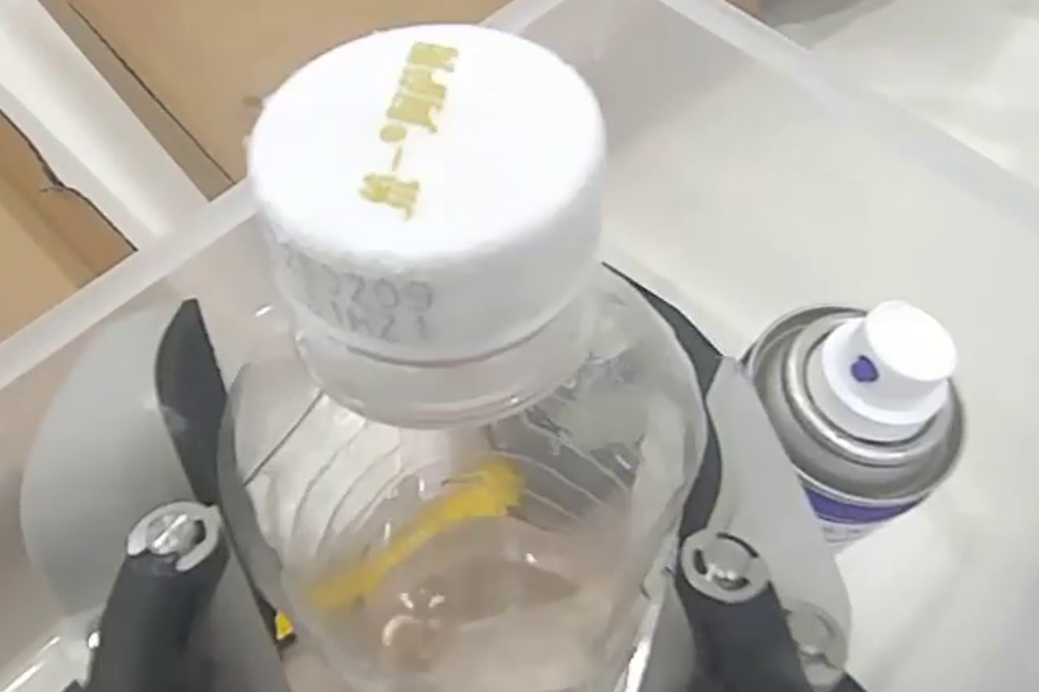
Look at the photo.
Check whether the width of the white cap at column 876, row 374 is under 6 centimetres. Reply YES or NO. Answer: YES.
